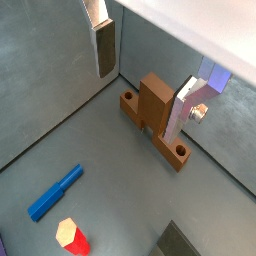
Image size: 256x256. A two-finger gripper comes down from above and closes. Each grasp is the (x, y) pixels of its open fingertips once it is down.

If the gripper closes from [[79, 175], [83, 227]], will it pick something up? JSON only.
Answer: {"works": false, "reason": "finger_hits_object"}

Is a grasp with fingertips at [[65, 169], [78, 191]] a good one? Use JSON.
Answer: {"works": true}

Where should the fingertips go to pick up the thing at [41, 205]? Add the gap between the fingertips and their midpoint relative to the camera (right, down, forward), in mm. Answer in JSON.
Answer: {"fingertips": [[50, 181], [69, 203]], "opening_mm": 53, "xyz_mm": [-121, 87, 286]}

